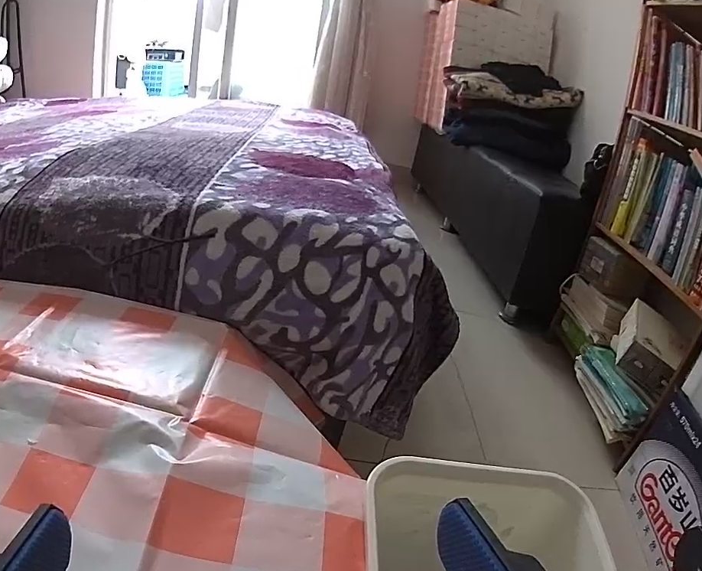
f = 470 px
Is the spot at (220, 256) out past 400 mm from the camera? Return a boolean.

true

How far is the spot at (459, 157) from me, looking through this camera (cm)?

174.0 cm

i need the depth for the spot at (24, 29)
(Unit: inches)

76.5 in

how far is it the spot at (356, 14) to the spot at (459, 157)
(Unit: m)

1.009 m

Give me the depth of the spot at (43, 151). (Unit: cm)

68.8 cm

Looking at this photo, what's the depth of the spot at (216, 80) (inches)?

93.2 in

